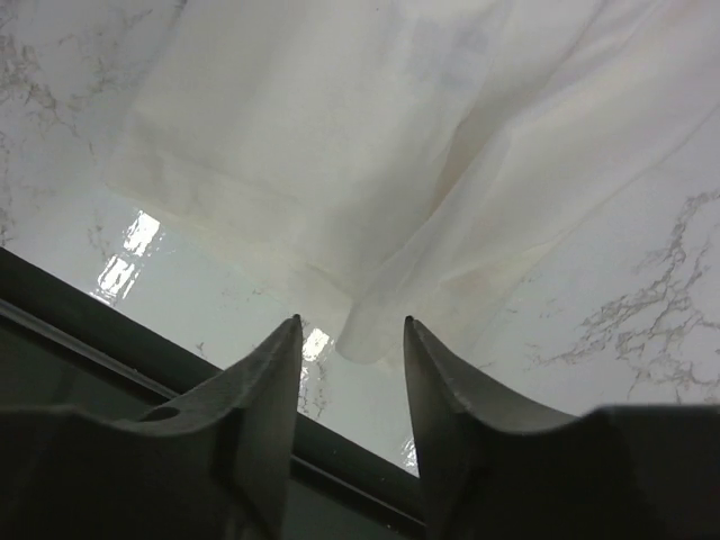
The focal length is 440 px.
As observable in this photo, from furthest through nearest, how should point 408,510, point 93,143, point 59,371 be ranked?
point 408,510 > point 59,371 > point 93,143

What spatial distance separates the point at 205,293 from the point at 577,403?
0.228 metres

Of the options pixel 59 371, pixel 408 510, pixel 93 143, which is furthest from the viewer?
pixel 408 510

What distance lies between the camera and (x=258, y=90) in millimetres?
207

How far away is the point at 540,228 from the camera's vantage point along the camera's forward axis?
239 mm

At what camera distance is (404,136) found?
219 millimetres

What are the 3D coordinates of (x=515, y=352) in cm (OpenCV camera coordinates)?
(9.1, 4.7, 25.4)

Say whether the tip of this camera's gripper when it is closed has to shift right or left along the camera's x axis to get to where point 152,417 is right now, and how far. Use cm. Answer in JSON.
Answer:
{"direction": "left", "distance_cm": 3.2}

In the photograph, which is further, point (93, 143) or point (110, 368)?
point (110, 368)

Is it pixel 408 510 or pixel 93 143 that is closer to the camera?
pixel 93 143

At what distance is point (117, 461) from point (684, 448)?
4.8 centimetres

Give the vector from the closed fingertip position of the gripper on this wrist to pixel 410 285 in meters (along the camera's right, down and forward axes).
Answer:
(0.030, -0.013, 0.086)

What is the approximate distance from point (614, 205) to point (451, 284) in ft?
0.330

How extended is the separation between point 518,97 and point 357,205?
0.322 ft

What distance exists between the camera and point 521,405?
0.078m

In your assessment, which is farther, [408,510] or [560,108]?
[408,510]

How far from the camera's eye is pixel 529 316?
0.819ft

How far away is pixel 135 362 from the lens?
23.0 cm

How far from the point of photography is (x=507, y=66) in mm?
217

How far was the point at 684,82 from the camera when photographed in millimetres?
230

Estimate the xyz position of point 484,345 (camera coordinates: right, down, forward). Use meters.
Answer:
(0.072, 0.043, 0.250)

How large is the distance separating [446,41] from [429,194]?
0.241 ft

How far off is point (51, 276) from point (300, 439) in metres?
0.156

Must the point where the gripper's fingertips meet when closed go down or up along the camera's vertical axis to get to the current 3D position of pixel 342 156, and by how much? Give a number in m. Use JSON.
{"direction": "up", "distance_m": 0.077}

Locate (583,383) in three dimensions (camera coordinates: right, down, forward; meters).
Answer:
(0.136, 0.068, 0.264)

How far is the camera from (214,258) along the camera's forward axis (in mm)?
222

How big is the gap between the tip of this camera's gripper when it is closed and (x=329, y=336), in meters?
0.092
